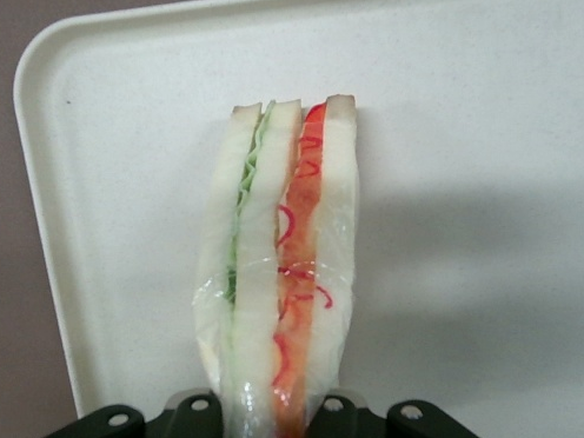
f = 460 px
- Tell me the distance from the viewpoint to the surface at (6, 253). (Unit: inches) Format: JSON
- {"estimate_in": 8.9}
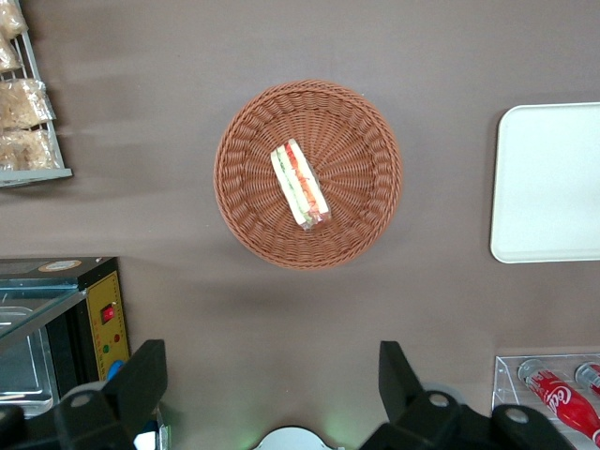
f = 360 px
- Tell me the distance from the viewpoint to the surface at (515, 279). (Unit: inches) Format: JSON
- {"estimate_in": 25.7}
